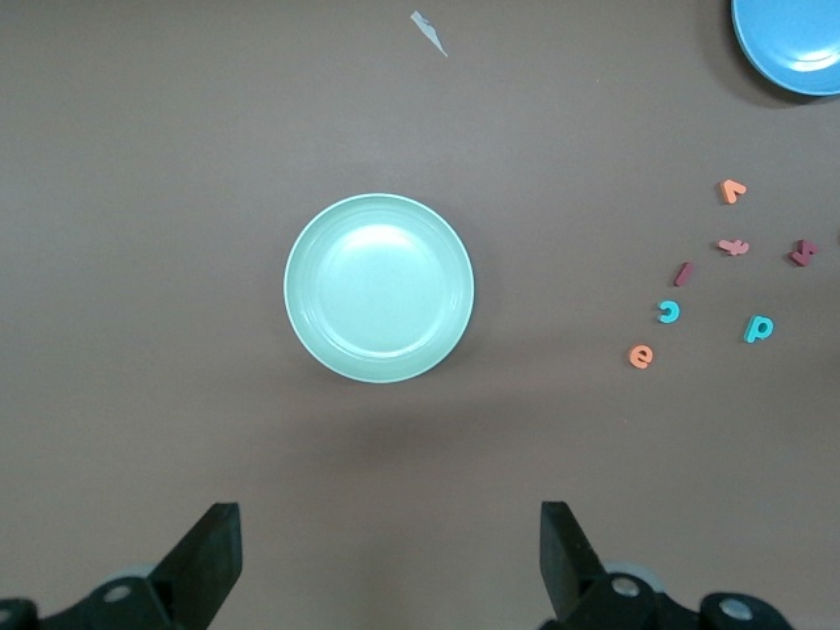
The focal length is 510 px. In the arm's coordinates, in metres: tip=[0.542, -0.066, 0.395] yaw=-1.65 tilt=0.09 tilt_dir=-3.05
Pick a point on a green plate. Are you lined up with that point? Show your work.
Green plate: pixel (377, 289)
Where the gripper would land: (408, 314)
Error right in the image ≈ -0.033 m
Error up in the image ≈ 0.027 m
Image right, in the arm's axes = (cos(yaw), sin(yaw)) = (cos(-1.65), sin(-1.65)) = (-0.079, -0.997)
Image up, in the arm's axes = (-sin(yaw), cos(yaw)) = (0.997, -0.079)
Move = error right × image right + error up × image up = -0.033 × (-0.079, -0.997) + 0.027 × (0.997, -0.079) = (0.030, 0.031) m
Target = tip + move = (0.542, -0.066) + (0.030, 0.031) = (0.572, -0.035) m
Distance to move = √(0.030² + 0.031²) = 0.043 m
Lined up (within 0.02 m)? 0.043 ≥ 0.02, so no
